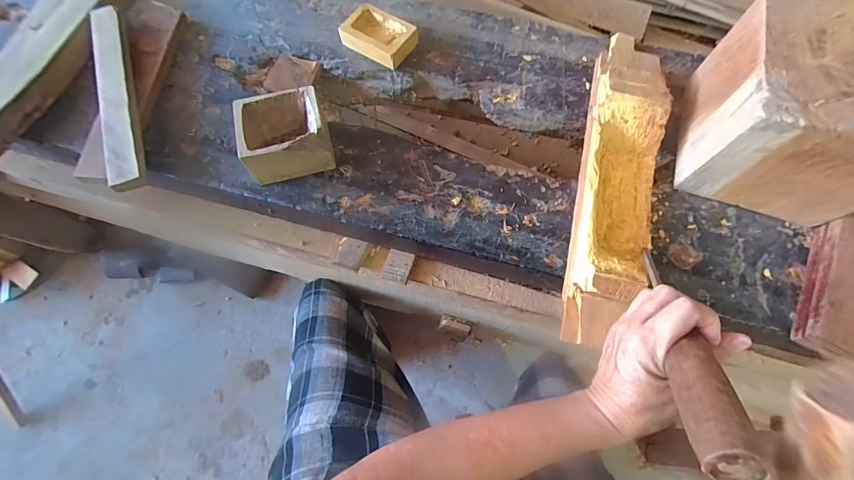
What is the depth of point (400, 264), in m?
0.489
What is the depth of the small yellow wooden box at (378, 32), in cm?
54.4
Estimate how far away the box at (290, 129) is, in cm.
46.6
